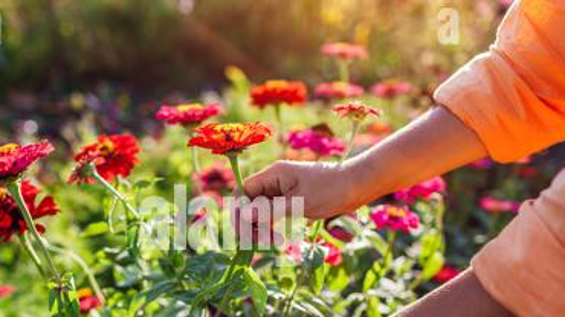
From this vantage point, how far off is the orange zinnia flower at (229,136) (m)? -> 1.25
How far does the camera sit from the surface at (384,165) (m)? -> 1.28
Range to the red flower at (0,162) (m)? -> 1.23
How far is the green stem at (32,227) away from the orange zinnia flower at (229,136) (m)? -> 0.22
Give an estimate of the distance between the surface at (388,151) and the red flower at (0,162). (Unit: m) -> 0.39
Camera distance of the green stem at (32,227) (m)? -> 1.27
